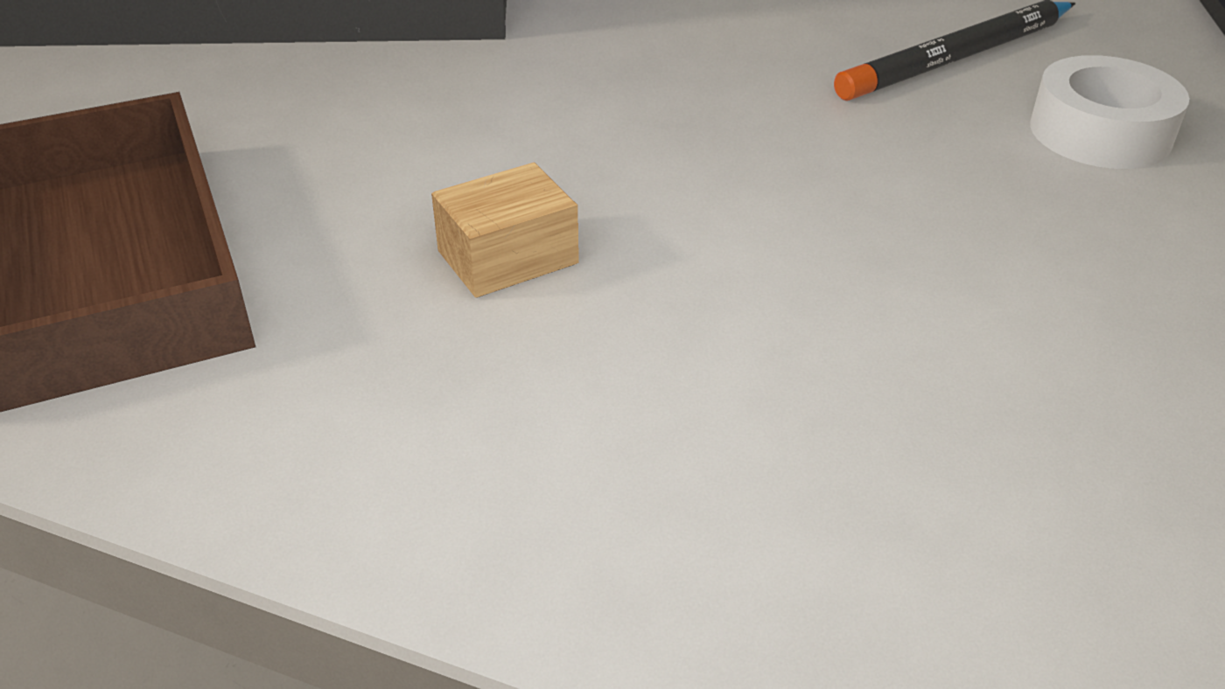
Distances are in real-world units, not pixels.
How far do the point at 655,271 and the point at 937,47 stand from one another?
18.0 centimetres

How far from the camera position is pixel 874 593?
0.870ft

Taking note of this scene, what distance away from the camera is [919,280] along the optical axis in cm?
35.7

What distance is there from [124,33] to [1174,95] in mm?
412

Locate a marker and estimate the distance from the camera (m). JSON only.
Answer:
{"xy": [947, 49], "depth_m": 0.459}

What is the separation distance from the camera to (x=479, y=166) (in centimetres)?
40.7

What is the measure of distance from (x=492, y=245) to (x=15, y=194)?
17.4 centimetres

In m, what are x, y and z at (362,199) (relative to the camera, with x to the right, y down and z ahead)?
(-0.085, -0.050, 0.390)

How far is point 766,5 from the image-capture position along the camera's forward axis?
51.2cm

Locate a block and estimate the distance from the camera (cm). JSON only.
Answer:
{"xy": [506, 228], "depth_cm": 33.8}

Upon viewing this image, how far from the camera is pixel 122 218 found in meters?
0.38

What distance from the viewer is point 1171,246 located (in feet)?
1.22

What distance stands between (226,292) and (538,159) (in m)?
0.14

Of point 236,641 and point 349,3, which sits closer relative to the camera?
point 236,641

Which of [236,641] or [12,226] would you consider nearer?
[236,641]

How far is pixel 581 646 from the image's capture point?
25.4cm

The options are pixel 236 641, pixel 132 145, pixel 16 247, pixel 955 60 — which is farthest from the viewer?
pixel 955 60

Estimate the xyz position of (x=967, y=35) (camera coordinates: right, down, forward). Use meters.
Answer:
(0.145, -0.126, 0.465)

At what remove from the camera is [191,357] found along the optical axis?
1.063 feet
